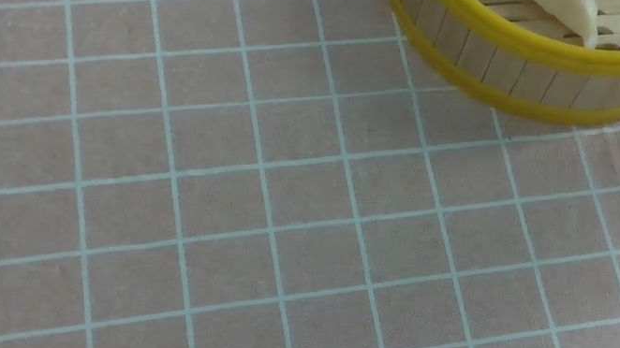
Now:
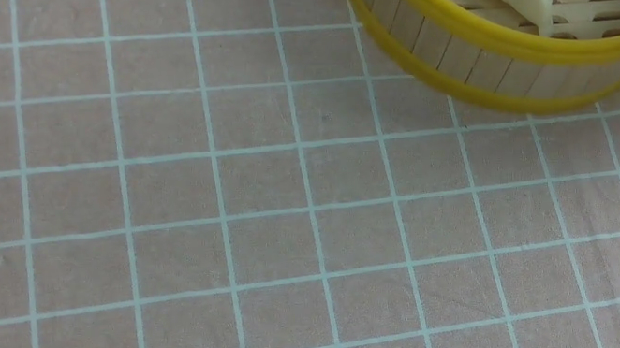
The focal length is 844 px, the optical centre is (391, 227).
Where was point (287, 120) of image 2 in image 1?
[334, 132]
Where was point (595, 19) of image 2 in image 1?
out of view
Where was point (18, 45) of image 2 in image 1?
[73, 60]
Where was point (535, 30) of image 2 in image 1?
[579, 41]
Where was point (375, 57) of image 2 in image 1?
[419, 70]
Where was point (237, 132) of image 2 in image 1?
[284, 144]
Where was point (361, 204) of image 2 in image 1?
[406, 215]
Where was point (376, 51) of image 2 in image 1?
[420, 64]
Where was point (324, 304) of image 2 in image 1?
[370, 314]
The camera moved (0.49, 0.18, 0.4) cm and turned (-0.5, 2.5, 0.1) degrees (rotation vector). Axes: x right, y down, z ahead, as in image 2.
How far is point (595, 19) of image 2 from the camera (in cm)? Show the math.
Match in image 1: out of view, so can't triangulate
Depth ≈ 53.6 cm
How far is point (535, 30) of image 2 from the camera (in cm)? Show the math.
Match in image 1: (579, 41)
Lens distortion: small
Corrected for the turn = (579, 41) rotated by (0.5, -2.5, -0.1) degrees = (541, 35)
Disparity in x = 541 - 535 = 6 px, too small to triangulate
Depth ≈ 52.4 cm
